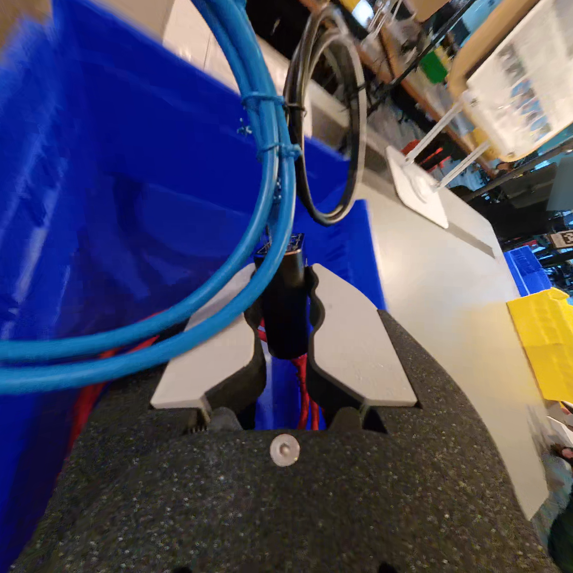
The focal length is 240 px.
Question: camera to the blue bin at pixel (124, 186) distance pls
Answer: 7.7 inches

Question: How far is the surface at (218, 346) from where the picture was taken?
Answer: 3.1 inches

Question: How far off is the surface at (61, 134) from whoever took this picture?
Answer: 5.0 inches

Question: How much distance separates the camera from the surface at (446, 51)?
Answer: 136.5 inches

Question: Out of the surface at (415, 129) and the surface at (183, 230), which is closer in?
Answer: the surface at (183, 230)

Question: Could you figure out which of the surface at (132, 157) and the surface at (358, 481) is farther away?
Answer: the surface at (132, 157)

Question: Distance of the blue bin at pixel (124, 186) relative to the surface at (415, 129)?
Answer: 195.0 inches

